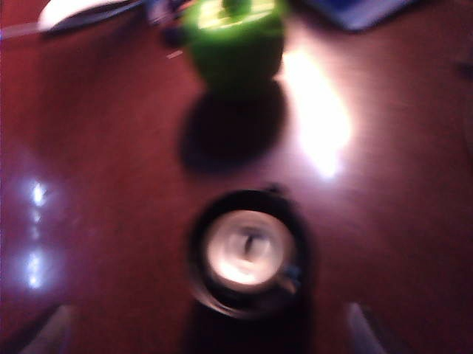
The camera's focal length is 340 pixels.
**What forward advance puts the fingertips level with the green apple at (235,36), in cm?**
about 16.4 cm

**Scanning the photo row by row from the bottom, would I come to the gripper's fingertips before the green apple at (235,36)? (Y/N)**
Y

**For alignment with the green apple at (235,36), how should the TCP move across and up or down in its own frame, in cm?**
right: 0.2 cm, up: 4.6 cm

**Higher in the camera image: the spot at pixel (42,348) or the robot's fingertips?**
the robot's fingertips

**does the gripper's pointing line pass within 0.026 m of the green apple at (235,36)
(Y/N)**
N

